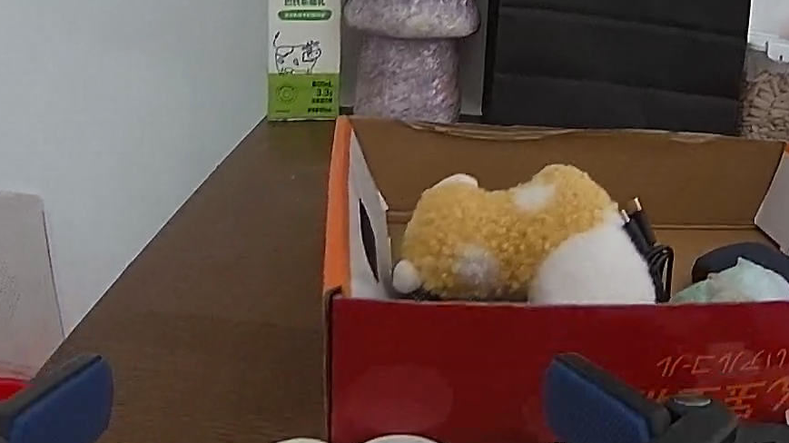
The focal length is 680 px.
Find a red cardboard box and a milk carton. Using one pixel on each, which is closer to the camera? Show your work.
Red cardboard box: at (654, 365), depth ≈ 21.6 cm
Milk carton: at (303, 7), depth ≈ 64.7 cm
Compare the depths: 21.6 < 64.7
Closer to the camera: red cardboard box
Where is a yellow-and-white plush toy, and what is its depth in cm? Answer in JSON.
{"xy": [517, 243], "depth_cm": 29.4}
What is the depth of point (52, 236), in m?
0.913
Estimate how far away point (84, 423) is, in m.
0.120
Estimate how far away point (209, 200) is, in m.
0.486
